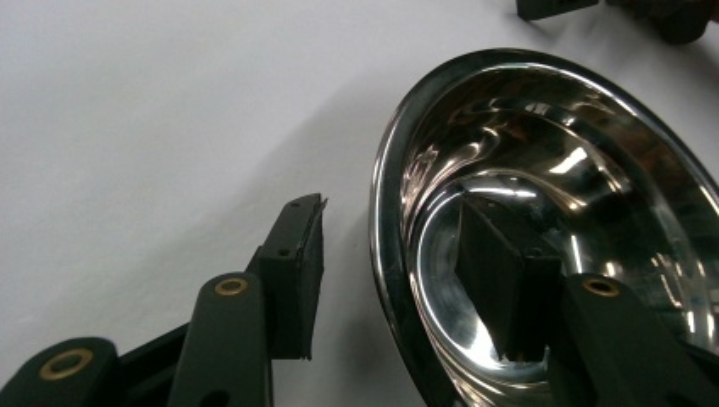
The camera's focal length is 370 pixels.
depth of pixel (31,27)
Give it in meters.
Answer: 0.125m
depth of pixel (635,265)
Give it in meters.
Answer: 0.135m
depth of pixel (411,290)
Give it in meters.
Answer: 0.083m
